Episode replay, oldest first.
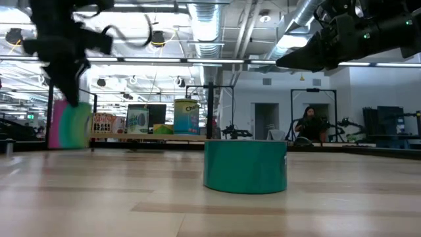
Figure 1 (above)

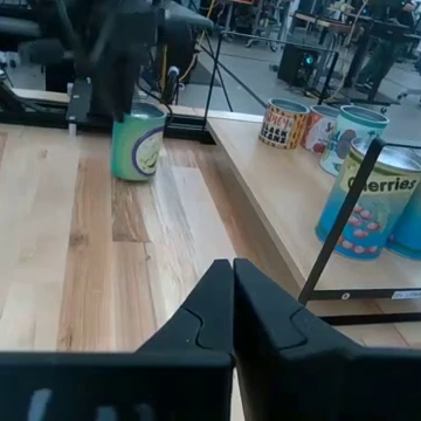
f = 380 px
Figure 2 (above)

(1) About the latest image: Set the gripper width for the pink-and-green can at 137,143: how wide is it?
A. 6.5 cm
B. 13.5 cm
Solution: A. 6.5 cm
